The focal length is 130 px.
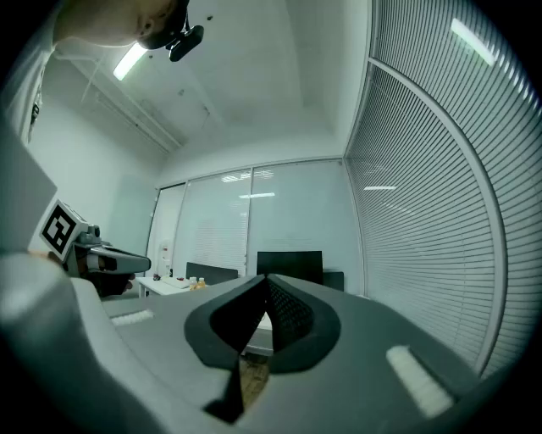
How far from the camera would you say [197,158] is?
2.213 metres

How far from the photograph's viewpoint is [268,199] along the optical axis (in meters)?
1.639

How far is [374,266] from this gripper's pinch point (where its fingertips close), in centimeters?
138.2

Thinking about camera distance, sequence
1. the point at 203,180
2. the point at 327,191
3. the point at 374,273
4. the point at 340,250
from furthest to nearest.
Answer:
the point at 203,180, the point at 327,191, the point at 340,250, the point at 374,273

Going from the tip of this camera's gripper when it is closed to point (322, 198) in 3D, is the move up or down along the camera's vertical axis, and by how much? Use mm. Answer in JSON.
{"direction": "up", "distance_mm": 237}

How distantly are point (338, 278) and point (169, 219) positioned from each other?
8.977ft

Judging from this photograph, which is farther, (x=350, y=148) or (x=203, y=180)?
(x=203, y=180)

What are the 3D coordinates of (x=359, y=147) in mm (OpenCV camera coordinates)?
(960, -711, 1127)

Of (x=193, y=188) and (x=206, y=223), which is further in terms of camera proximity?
(x=193, y=188)

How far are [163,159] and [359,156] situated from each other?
3907 millimetres

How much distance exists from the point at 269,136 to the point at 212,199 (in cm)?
136.4

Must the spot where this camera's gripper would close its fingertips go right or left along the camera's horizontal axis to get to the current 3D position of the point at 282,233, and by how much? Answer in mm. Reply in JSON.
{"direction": "right", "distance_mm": 150}

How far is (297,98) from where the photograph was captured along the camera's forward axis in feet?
6.063

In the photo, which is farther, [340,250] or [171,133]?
[171,133]

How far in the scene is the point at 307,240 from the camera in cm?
138.8

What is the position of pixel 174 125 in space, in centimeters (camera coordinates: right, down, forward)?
(-210.2, -193.0, 208.7)

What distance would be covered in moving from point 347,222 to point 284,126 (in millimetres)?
1815

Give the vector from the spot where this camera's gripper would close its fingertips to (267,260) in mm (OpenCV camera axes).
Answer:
(-23, 427, 1169)

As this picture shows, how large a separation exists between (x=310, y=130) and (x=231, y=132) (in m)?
1.457

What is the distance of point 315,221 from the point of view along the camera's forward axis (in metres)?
1.426

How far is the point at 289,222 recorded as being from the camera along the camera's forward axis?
1494 mm

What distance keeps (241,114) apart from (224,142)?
0.686 metres

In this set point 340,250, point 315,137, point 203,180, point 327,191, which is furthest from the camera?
point 203,180

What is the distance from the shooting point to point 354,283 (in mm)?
1131

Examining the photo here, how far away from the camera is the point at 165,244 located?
1.897 metres

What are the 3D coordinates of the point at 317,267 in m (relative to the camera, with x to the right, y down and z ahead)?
(0.443, 0.503, 1.119)

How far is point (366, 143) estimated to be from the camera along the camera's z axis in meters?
0.973
